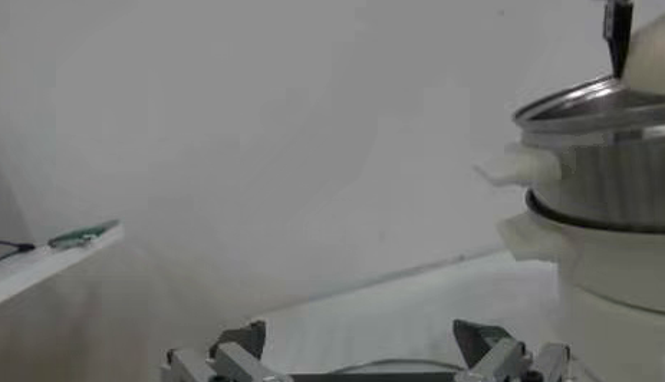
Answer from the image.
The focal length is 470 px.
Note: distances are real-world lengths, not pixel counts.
Operator: Compute the norm of the vector from the point at [355, 128] to the point at [309, 76]. Roughly is fine.
Robot: About 0.10m
Operator: Is the point at [606, 197] set back farther from the camera than the point at [244, 188]?
Robot: No
Operator: Distance of the point at [163, 55] from the lens? Roughly is fine.
Robot: About 0.69m
Operator: i need the depth for the point at [389, 203]
Roughly is fine.
Robot: About 0.70m
Operator: Please give distance of the point at [606, 197] from the point at [157, 40]. Roughly is fine.
Robot: About 0.62m
Operator: Please report the distance between the lens and the point at [355, 128]. Roughly is fine.
Robot: About 0.68m
